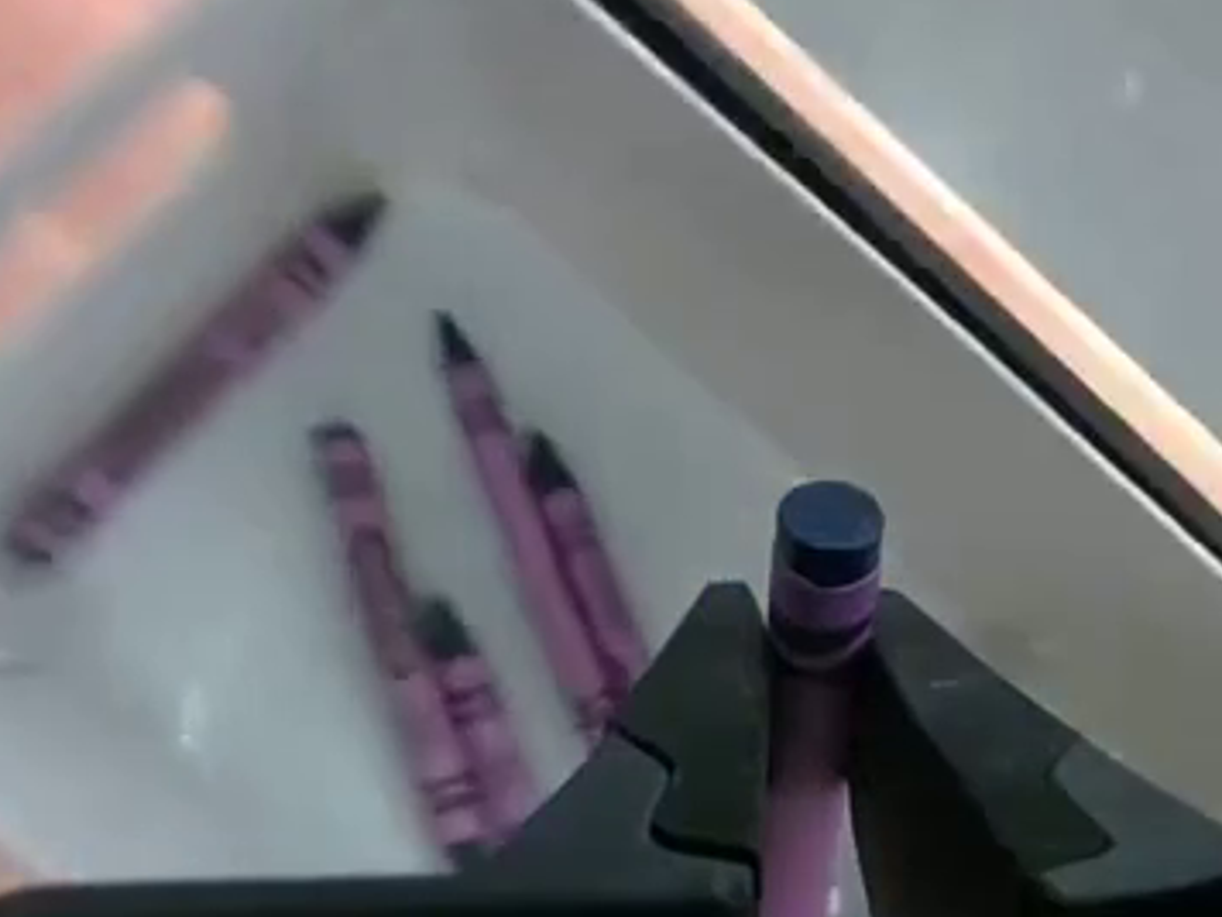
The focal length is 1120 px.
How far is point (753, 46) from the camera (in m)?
0.242
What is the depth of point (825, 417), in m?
0.210
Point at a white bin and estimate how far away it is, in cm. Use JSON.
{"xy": [132, 709], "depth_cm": 20.2}
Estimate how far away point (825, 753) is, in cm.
9.7
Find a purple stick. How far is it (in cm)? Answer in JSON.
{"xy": [300, 273], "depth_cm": 21.4}
